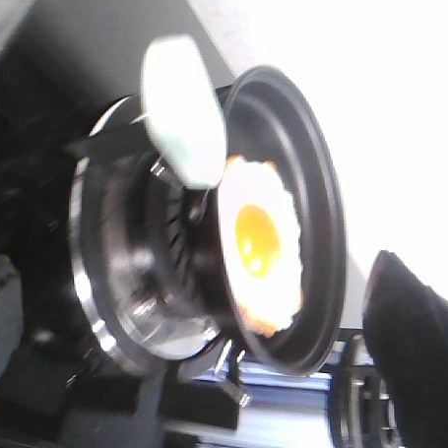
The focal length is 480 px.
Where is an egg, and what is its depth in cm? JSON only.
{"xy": [259, 225], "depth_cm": 26.4}
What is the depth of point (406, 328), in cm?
8.7
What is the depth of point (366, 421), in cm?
54.2
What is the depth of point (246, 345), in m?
0.21
